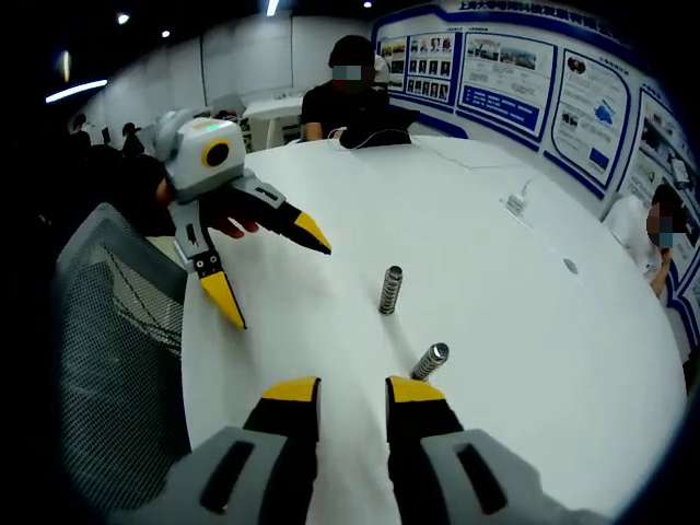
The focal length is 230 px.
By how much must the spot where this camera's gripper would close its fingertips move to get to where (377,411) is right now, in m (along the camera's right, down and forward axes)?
(0.015, 0.052, 0.036)

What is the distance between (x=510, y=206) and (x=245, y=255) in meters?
0.480

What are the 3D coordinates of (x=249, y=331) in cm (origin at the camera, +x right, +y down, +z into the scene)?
(-10.3, 6.0, 20.7)

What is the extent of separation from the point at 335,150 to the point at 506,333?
571 mm

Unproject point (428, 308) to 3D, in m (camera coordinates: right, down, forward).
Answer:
(0.078, 0.040, 0.231)

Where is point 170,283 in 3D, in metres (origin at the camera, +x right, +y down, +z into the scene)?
(-0.239, 0.017, 0.231)

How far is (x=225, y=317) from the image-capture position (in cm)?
21.5

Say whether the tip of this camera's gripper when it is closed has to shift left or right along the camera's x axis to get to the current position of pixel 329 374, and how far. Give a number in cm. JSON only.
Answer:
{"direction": "left", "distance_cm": 2.5}

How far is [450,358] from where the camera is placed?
193 millimetres

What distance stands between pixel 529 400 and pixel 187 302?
39.3 cm

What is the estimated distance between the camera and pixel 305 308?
0.229m

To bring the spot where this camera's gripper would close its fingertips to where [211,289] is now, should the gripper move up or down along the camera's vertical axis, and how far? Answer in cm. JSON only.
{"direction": "up", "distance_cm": 4.7}

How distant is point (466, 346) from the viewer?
0.656 feet

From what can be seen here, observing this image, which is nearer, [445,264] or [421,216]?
[445,264]

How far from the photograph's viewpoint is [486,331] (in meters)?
0.210

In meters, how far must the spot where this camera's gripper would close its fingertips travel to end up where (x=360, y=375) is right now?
0.064

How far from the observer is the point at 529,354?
0.613 feet

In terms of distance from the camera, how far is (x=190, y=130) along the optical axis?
125 millimetres

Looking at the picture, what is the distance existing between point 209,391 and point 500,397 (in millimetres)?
269

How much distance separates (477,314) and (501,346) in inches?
1.81

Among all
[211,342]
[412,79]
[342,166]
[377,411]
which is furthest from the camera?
[412,79]

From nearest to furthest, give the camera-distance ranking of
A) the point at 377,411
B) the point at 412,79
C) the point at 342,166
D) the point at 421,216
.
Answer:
the point at 377,411, the point at 421,216, the point at 342,166, the point at 412,79

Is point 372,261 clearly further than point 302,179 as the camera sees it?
No

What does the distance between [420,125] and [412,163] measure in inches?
115.79

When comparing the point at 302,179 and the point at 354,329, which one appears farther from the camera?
the point at 302,179

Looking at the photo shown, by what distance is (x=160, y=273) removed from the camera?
21.7 cm

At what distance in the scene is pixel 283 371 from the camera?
0.599 ft
